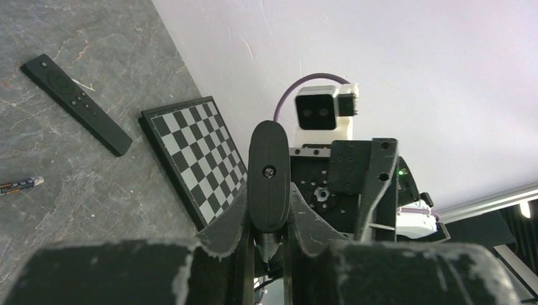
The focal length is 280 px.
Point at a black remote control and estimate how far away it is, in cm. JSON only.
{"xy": [40, 69], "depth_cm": 31.9}
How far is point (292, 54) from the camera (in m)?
0.713
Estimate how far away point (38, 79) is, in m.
0.316
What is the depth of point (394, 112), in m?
0.735
